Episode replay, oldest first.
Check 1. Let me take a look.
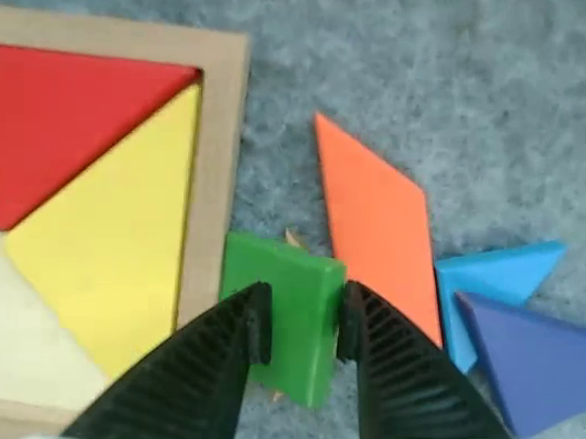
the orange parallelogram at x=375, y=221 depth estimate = 132 millimeters
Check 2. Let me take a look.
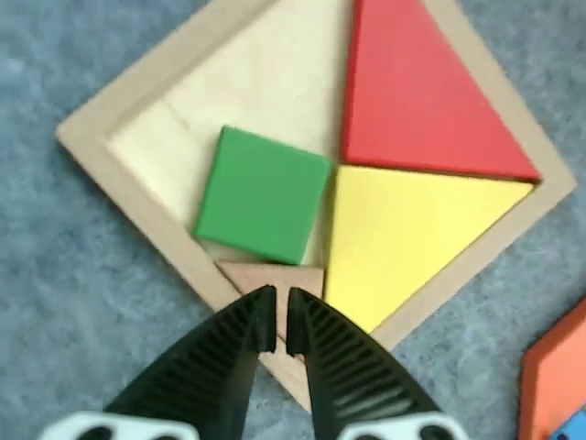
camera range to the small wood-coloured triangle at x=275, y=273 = 138 millimeters
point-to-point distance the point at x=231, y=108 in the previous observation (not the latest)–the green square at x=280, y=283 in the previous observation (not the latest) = 47 millimeters
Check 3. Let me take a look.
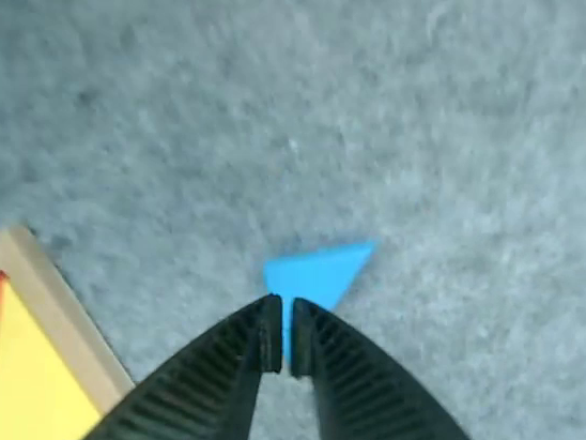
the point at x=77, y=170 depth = 159 millimeters
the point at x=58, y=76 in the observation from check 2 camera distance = 129 millimeters
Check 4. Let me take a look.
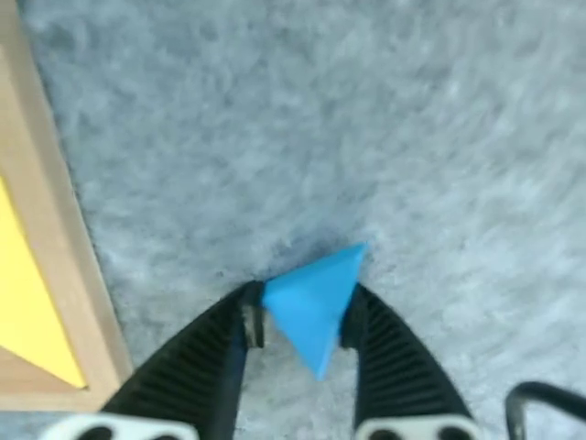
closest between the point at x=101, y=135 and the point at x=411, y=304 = the point at x=101, y=135
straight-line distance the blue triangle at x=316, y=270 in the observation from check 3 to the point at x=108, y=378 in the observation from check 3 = 79 millimeters
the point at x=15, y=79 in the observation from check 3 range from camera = 155 millimeters
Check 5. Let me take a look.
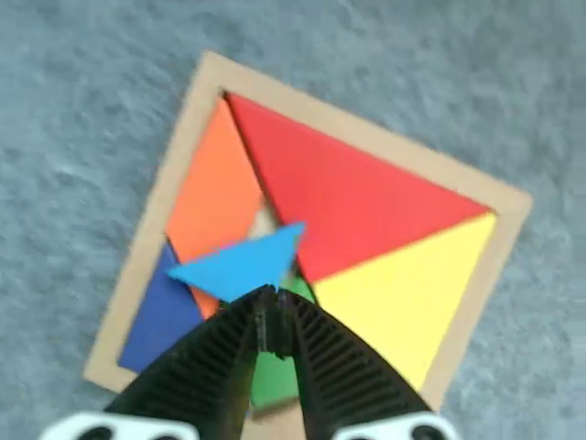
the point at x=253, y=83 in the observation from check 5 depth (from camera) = 139 millimeters
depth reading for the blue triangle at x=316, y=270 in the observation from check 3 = 147 millimeters
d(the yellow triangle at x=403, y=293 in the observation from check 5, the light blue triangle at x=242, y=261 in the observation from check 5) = 57 millimeters
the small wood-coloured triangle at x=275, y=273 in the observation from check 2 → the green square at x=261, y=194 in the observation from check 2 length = 28 millimeters
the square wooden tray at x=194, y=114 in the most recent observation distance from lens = 141 millimeters
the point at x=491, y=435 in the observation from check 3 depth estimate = 158 millimeters
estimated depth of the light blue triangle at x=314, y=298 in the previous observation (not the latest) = 110 millimeters
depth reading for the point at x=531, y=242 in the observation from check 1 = 139 millimeters
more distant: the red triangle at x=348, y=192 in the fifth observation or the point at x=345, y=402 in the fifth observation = the red triangle at x=348, y=192 in the fifth observation
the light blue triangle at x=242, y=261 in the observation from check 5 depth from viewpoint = 142 millimeters
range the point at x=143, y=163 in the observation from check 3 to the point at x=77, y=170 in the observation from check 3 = 22 millimeters
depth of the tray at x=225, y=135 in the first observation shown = 131 millimeters
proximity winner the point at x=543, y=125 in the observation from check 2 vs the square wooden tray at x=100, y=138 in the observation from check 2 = the square wooden tray at x=100, y=138 in the observation from check 2
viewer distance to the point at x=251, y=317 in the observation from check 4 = 107 millimeters
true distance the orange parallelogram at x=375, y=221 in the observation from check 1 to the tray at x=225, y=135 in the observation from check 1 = 45 millimeters
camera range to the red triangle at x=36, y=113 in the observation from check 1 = 132 millimeters
